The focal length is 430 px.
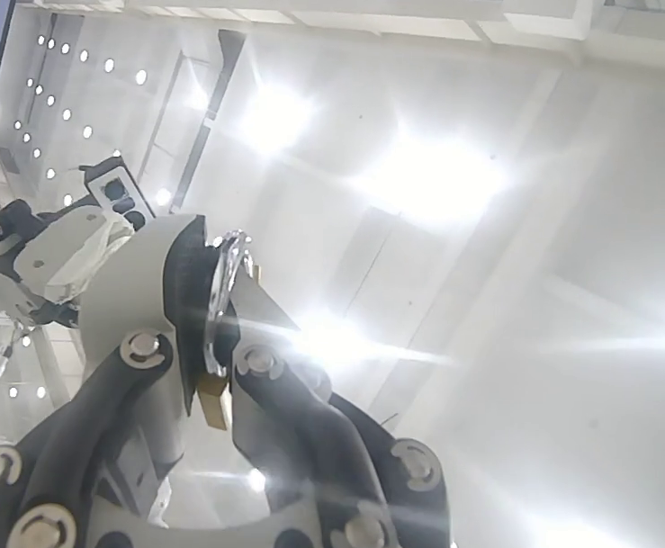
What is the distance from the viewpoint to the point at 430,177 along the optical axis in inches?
174.20

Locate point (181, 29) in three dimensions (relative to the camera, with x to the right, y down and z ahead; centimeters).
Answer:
(-192.7, -325.1, 525.3)

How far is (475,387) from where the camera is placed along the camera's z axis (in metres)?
4.13

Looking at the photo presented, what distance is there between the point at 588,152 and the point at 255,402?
179.77 inches

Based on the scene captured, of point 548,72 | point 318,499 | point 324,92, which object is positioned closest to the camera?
point 318,499

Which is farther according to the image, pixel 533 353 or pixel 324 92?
pixel 324 92

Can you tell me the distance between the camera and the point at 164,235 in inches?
4.12

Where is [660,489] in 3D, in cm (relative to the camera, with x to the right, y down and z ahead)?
(226.8, 150.1, 347.0)

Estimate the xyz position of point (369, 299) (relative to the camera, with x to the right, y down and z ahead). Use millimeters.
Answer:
(362, 255, 4643)

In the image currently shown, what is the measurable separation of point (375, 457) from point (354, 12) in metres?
4.92

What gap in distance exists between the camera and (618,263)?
3787 mm

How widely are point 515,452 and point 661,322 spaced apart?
1.44 m

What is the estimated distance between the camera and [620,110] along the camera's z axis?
156.24 inches

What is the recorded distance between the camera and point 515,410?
3967 mm

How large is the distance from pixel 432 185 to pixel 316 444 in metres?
4.53

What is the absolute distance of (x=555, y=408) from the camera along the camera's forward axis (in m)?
3.85

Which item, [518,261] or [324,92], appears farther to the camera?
[324,92]

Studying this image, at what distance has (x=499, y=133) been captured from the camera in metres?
4.26

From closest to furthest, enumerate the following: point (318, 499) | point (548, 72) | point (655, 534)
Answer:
point (318, 499) → point (655, 534) → point (548, 72)

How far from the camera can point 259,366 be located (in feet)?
0.30

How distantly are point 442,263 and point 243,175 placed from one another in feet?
8.05

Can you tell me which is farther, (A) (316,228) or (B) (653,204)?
(A) (316,228)

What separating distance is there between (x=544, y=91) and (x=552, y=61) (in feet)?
0.90
